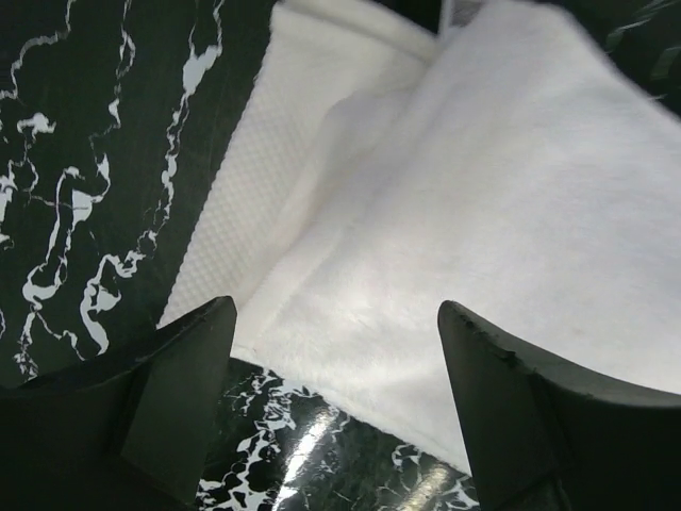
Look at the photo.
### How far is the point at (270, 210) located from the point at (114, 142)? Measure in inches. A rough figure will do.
4 inches

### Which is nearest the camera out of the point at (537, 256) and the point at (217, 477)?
the point at (537, 256)

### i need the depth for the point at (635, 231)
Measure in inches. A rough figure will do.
8 inches

